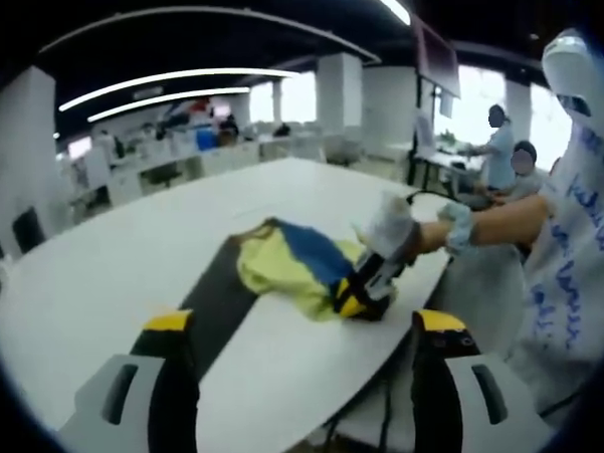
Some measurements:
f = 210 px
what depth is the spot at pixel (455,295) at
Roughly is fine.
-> 0.3 metres
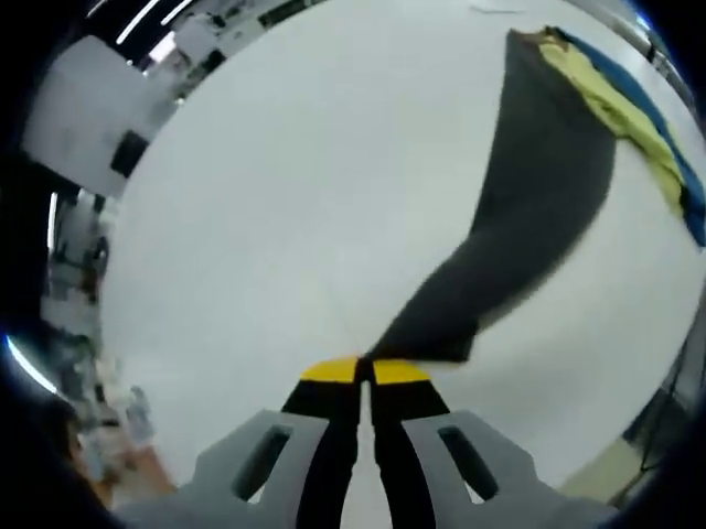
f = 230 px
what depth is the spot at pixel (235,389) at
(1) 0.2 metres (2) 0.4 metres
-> (1)
